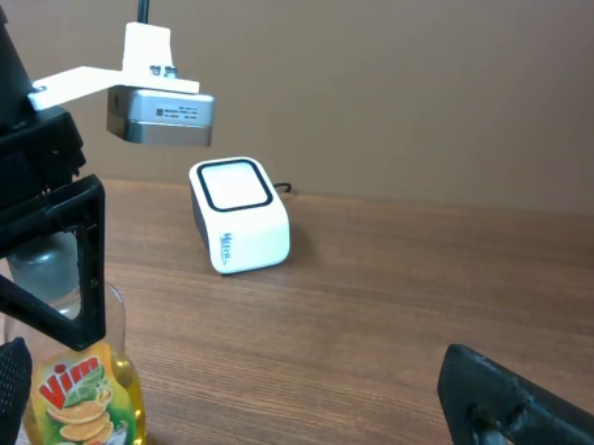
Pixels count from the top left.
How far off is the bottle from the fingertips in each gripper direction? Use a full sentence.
Relative to the jaws and in their own frame, the bottle is 7.7 centimeters left, 11.1 centimeters down and 7.9 centimeters forward.
